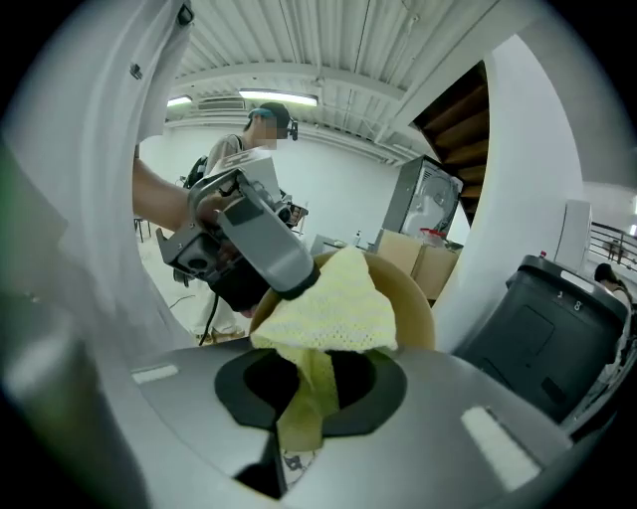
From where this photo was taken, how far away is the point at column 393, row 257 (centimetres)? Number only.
86.3
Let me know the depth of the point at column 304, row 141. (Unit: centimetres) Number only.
287.0
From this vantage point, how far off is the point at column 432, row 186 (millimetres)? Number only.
1171
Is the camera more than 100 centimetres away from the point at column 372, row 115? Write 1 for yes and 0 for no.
1
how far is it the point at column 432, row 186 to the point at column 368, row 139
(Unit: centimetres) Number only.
214.2
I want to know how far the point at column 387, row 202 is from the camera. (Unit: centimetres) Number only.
302.0
